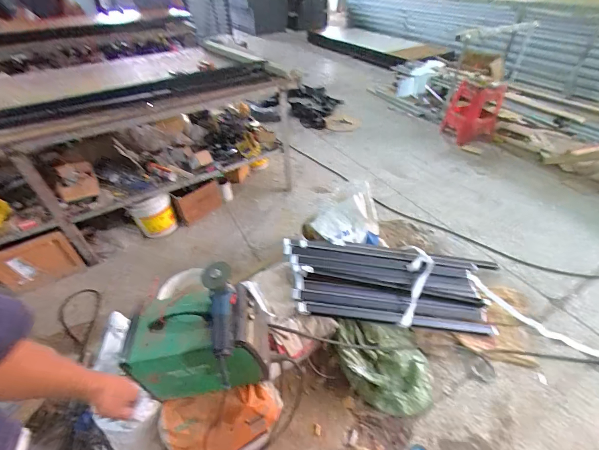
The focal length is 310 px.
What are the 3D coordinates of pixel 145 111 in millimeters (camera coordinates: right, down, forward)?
(-876, -648, 1746)

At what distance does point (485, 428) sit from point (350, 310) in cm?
68.0

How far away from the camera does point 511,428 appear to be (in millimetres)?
1202

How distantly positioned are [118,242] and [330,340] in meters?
1.504

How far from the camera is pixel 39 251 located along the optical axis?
1.701 metres

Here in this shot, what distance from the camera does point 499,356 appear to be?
141.6 cm

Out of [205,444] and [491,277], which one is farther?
[491,277]

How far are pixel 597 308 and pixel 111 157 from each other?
294.3 cm

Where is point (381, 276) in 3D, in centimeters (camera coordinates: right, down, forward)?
(39.0, 24.4, 146.4)

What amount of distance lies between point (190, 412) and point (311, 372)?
21.14 inches

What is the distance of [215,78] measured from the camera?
6.228 feet

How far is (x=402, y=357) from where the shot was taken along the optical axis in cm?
131.2

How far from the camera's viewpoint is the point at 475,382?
1.330 meters

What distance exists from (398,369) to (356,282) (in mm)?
398

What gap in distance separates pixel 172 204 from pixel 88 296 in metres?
0.722

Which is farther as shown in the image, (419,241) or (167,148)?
(167,148)

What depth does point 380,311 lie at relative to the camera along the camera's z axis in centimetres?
134.8

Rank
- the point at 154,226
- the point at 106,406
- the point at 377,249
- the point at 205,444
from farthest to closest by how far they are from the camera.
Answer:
1. the point at 154,226
2. the point at 377,249
3. the point at 205,444
4. the point at 106,406

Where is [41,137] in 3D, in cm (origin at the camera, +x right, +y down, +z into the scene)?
(-121.5, -41.4, 144.7)

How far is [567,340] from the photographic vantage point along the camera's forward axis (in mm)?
1465

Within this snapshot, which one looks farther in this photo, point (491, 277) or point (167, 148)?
point (167, 148)

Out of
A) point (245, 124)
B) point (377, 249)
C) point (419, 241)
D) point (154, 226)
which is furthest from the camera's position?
point (245, 124)

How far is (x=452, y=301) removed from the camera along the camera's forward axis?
5.010 feet
